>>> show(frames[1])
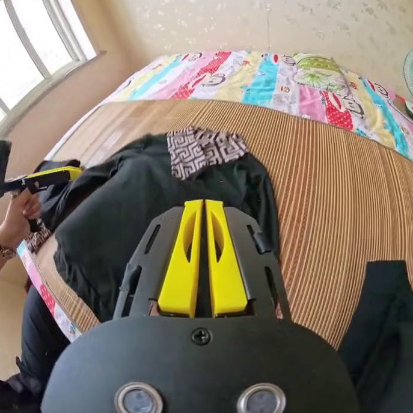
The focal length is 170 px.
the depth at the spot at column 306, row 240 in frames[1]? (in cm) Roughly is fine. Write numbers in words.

twenty-eight centimetres

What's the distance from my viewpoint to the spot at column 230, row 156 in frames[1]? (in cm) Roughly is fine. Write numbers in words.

thirty-eight centimetres

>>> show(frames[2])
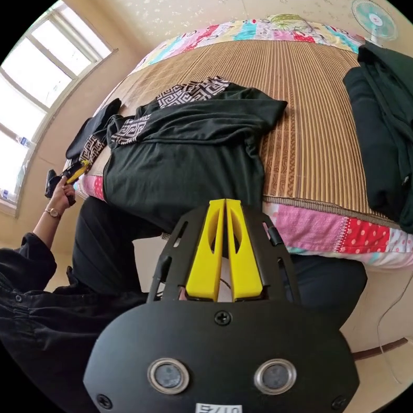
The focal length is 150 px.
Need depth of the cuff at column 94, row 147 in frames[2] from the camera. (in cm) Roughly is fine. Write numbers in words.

forty-five centimetres

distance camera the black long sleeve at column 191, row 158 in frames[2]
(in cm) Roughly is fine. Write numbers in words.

twenty-seven centimetres

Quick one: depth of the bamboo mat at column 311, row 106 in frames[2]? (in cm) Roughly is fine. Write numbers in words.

twenty-one centimetres

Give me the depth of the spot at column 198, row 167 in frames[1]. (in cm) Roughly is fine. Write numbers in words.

thirty-eight centimetres

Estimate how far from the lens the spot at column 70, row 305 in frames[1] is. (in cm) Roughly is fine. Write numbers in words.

twenty-seven centimetres

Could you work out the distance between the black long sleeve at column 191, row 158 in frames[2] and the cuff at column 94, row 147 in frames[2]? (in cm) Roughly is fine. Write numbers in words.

forty-seven centimetres

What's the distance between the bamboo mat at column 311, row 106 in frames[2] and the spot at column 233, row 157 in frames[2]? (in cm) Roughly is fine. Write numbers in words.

twenty-one centimetres

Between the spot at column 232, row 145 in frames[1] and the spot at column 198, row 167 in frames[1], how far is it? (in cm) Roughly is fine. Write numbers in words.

eleven centimetres

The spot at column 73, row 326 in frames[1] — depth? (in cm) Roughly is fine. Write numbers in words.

twenty-five centimetres

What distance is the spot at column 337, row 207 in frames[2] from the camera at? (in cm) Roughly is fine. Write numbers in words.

sixteen centimetres

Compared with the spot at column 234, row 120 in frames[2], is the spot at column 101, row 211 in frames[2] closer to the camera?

no

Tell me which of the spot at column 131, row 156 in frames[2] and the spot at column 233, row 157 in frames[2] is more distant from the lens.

the spot at column 131, row 156 in frames[2]

